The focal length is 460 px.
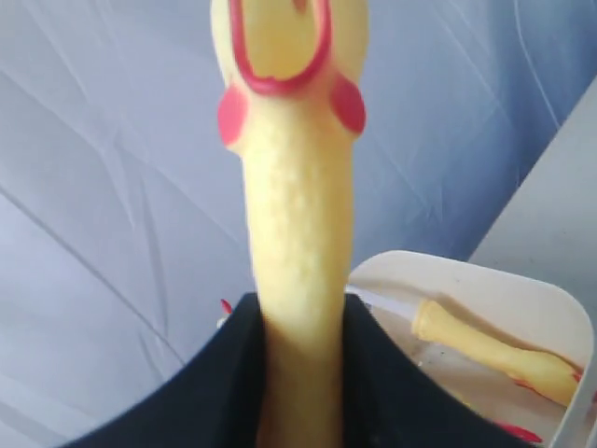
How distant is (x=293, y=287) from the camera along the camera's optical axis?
10.1 centimetres

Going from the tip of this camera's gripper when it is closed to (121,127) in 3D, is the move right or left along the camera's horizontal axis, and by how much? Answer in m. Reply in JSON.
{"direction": "left", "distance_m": 0.193}

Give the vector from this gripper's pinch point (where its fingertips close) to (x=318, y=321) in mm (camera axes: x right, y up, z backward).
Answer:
(3, 6, 18)

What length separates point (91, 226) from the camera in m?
0.50

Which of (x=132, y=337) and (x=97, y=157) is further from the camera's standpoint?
(x=132, y=337)

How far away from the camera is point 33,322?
0.48 meters

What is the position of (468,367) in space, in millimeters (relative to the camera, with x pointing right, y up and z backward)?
(187, -179, -505)

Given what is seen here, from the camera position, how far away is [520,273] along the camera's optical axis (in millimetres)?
559

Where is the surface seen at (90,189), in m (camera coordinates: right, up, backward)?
(-0.221, 0.014, -0.495)

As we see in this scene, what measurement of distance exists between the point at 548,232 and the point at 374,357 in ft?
1.89

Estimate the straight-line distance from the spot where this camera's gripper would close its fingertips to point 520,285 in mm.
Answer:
311

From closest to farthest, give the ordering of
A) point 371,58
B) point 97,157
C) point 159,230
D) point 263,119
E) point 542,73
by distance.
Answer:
point 263,119
point 97,157
point 159,230
point 371,58
point 542,73

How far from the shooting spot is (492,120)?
0.78 m

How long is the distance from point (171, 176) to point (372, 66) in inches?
12.50

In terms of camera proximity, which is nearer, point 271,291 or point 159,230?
point 271,291

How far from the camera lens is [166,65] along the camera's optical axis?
517 millimetres

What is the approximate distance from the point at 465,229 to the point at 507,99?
231mm

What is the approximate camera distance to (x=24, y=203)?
46.5 cm

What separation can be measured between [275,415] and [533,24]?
865 mm

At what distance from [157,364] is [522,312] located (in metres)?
0.41

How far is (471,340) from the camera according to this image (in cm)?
43.8

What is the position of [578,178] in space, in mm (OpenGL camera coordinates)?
(370, 32, -610)

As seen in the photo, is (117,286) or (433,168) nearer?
(117,286)

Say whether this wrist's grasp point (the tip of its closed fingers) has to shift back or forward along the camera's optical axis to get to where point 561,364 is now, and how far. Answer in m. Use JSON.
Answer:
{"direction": "forward", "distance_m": 0.280}

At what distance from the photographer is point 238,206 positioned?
0.58 meters

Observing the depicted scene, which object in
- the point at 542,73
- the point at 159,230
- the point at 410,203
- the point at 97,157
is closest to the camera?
the point at 97,157

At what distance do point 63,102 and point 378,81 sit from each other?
40.2 cm
